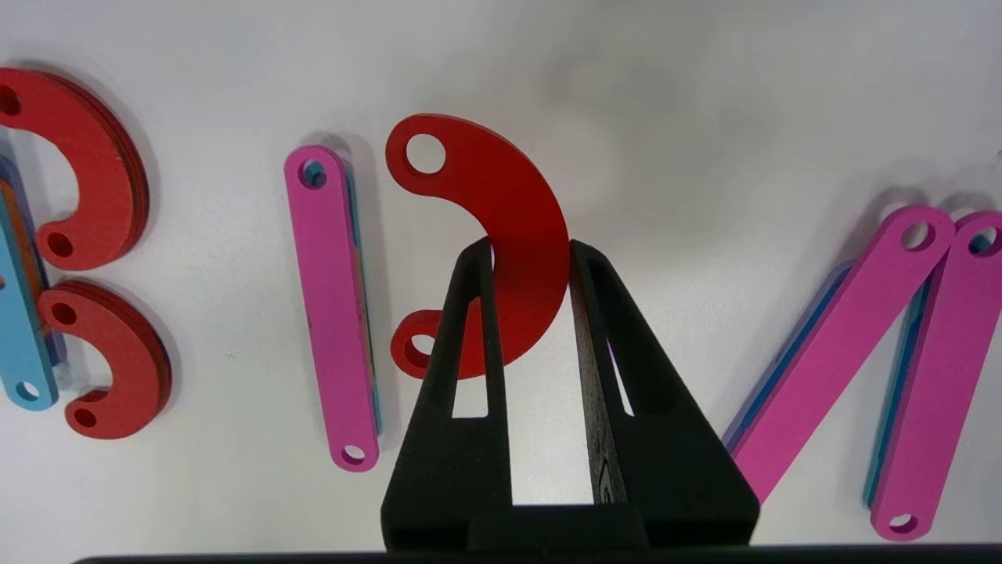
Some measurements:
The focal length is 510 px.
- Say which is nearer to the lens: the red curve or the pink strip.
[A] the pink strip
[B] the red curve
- B
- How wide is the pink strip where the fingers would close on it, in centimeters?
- 2.2 cm
